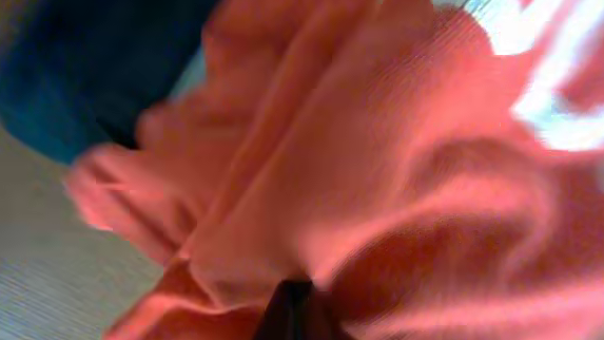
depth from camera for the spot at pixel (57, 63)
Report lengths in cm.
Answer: 16.6 centimeters
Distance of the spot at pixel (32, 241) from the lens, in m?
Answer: 0.185 meters
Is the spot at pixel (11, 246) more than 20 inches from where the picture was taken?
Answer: no
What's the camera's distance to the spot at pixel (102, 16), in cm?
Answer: 16.6 centimeters
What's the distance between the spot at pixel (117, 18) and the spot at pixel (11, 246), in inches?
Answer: 5.4 inches
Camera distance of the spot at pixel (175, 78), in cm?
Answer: 17.3 centimeters
